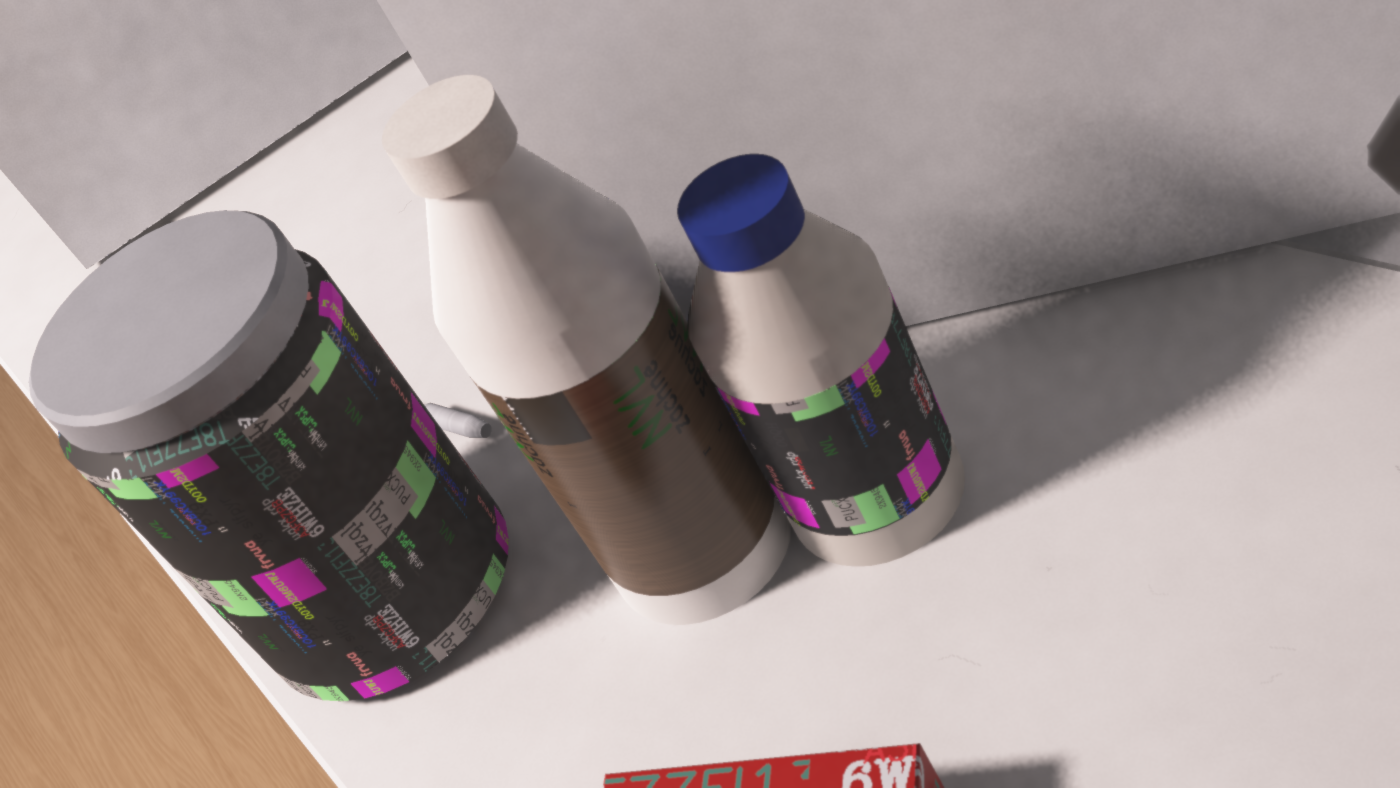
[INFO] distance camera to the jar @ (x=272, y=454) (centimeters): 45.8
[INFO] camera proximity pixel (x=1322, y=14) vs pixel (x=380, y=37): pixel (x=1322, y=14)
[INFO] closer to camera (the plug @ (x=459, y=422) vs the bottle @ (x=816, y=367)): bottle
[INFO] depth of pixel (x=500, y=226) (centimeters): 41.2
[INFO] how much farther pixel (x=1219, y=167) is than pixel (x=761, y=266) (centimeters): 6.7
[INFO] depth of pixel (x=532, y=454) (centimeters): 46.1
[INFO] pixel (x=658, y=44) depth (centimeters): 47.6
